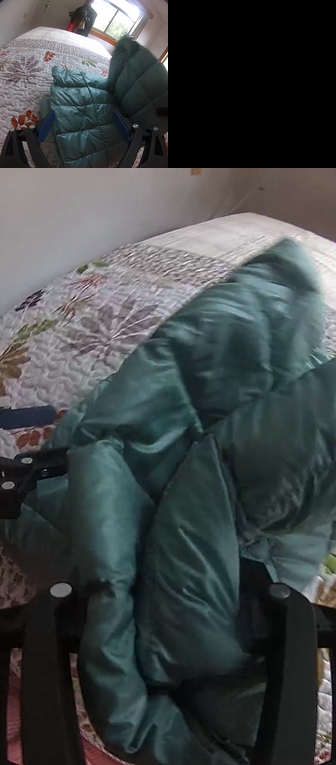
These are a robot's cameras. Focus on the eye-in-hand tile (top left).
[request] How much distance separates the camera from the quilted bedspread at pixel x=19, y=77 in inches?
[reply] 8.0 inches
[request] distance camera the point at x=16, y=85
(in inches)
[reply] 7.1 inches
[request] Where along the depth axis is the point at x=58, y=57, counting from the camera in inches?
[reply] 14.5 inches
